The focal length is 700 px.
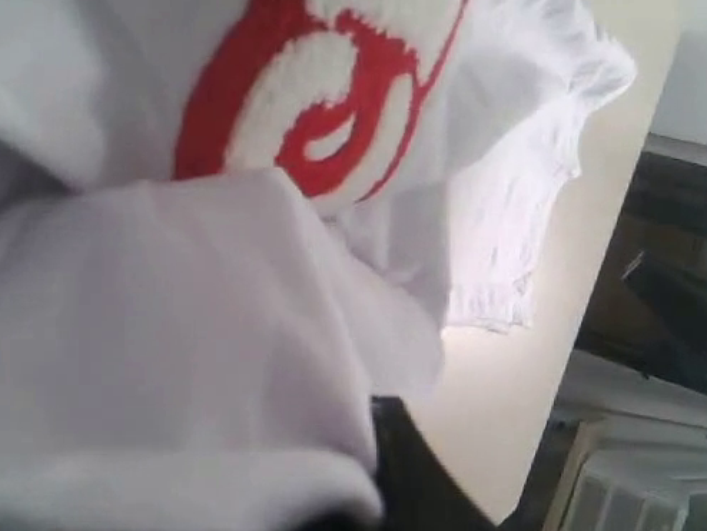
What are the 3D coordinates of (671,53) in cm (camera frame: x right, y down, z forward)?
(40.5, -27.0, 90.6)

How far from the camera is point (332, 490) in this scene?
0.282ft

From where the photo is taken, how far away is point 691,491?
165.9 centimetres

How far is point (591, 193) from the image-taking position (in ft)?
2.350

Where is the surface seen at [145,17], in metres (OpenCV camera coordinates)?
(-0.041, -0.049, 0.140)

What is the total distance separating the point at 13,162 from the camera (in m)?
0.139

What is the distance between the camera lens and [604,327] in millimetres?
1754

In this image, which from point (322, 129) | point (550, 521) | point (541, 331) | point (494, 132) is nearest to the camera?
point (322, 129)

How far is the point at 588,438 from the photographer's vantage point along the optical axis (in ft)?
5.517

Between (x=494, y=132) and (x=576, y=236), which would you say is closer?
(x=494, y=132)

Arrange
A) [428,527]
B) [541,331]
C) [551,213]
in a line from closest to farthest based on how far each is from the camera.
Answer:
[428,527] < [551,213] < [541,331]

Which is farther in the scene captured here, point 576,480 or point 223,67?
point 576,480

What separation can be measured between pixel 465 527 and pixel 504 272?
0.407 metres

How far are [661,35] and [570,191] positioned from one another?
299 mm

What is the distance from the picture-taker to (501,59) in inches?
11.41

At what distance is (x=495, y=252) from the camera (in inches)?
17.49

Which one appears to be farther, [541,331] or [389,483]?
[541,331]

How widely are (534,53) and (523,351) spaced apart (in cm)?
38.7

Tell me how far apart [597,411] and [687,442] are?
20.8cm

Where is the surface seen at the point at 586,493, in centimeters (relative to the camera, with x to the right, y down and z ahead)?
(54.2, 53.0, 166.0)

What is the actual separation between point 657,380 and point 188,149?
1754 millimetres

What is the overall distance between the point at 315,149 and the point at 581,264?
2.195 ft

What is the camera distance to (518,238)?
48.1 cm
